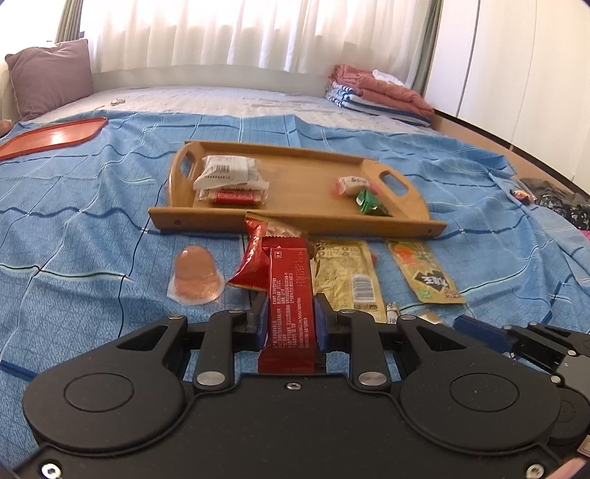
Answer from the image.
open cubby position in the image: can't see any open cubby
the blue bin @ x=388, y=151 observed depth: not found
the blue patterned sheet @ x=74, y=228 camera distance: 8.7 inches
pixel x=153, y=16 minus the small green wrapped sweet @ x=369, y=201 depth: 28.7 inches
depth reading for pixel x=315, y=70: 59.4 inches
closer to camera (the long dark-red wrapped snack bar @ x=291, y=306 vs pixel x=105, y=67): the long dark-red wrapped snack bar @ x=291, y=306
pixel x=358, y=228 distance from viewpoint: 12.5 inches
